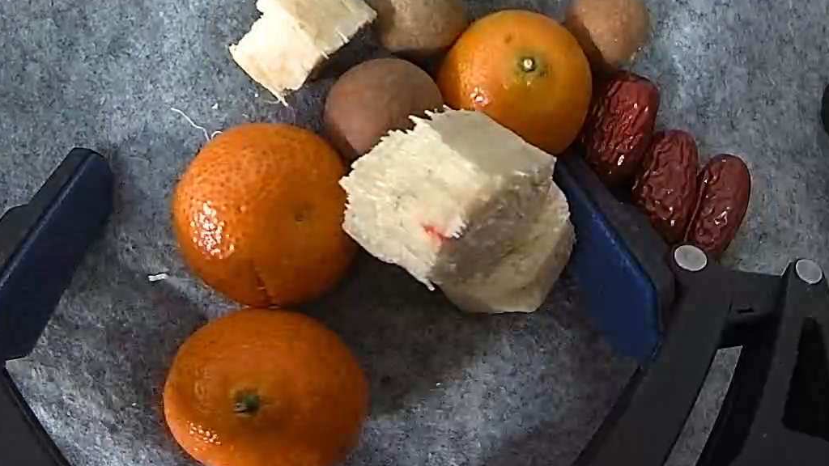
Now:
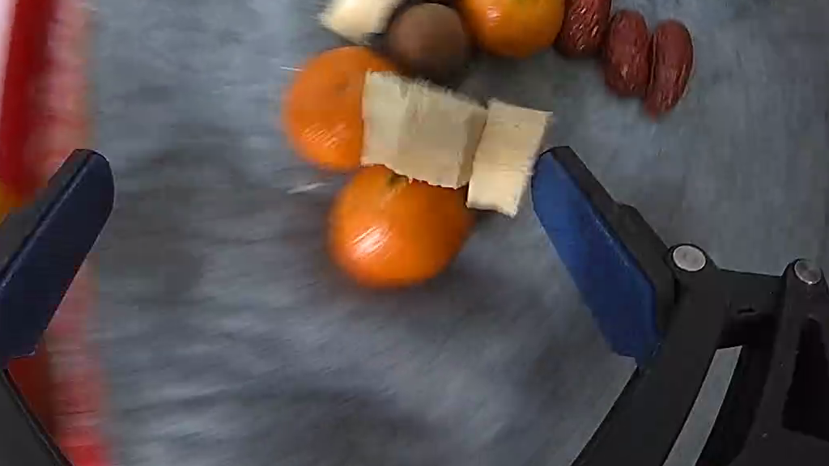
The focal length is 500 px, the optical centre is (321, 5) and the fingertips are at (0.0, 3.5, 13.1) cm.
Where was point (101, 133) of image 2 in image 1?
out of view
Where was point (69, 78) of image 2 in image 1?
out of view
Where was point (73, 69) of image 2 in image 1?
out of view
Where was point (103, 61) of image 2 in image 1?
out of view
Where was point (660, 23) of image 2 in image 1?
[715, 156]
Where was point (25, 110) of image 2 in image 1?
out of view
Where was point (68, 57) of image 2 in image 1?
out of view
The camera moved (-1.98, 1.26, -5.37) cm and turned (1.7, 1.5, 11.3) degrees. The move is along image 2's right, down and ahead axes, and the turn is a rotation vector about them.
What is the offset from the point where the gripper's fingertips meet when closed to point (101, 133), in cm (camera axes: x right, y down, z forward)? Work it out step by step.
Same point in image 1: out of view, so can't triangulate
Estimated depth ≈ 14.8 cm
Right of the camera ≈ -7.2 cm
Down from the camera ≈ 4.2 cm
From the fingertips = (right, down, depth) - fingertips = (-7.2, 4.2, 14.8) - (0.0, 3.5, 13.1) = (-7.2, 0.7, 1.7) cm
Between the fingers? no
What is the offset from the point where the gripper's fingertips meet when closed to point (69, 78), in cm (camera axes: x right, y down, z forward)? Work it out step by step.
Same point in image 1: out of view, so can't triangulate
Estimated depth ≈ 15.5 cm
Right of the camera ≈ -8.7 cm
Down from the camera ≈ 2.5 cm
From the fingertips = (right, down, depth) - fingertips = (-8.7, 2.5, 15.5) - (0.0, 3.5, 13.1) = (-8.7, -1.0, 2.4) cm
Between the fingers? no
